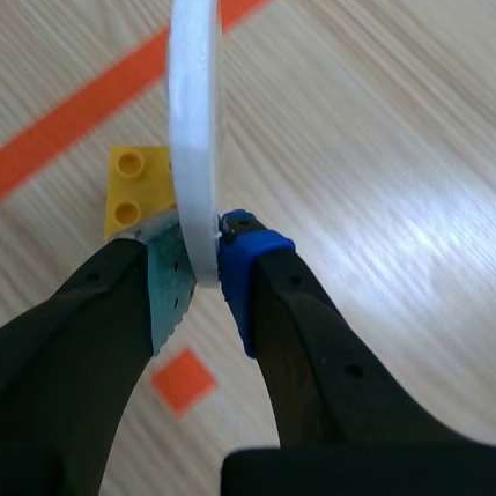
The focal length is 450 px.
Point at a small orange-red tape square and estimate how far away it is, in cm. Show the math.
Pixel: (185, 379)
Endpoints: (163, 397), (203, 364)
Span in the image = sqrt((203 - 163)**2 + (397 - 364)**2) = 52 px
Actual span ~ 2.0 cm
Distance = focal length * actual span / span in the image = 450 * 2.0 / 52 = 17.3 cm
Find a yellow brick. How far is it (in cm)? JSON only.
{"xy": [139, 177], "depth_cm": 14.7}
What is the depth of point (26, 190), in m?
0.193
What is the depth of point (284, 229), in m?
0.199
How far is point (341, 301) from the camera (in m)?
0.195
